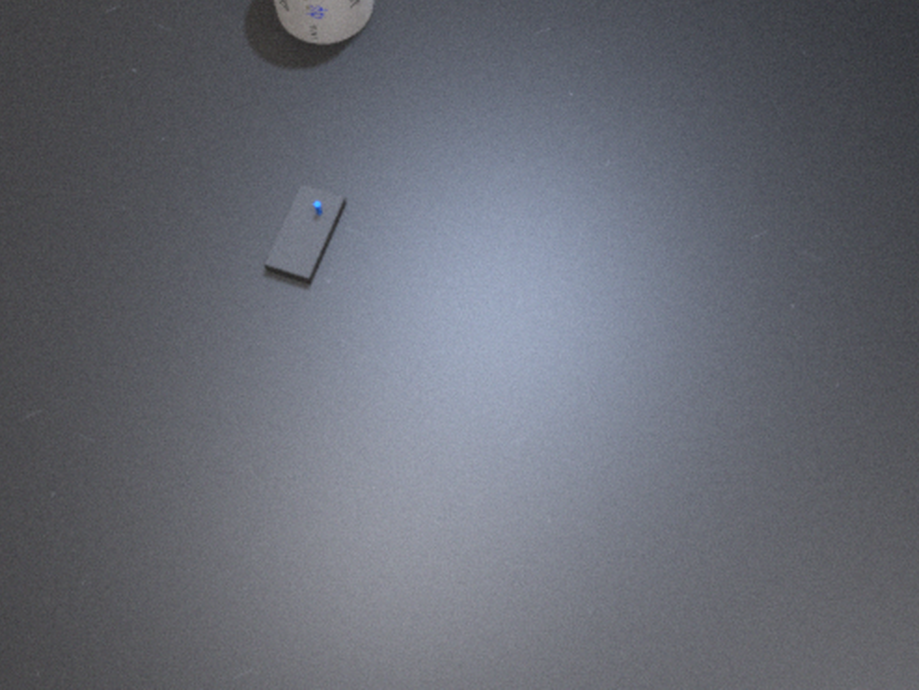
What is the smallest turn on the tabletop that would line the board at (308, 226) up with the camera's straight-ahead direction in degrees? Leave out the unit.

24

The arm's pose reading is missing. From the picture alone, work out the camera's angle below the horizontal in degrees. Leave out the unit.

68

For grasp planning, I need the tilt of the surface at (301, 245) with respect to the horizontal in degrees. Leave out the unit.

0

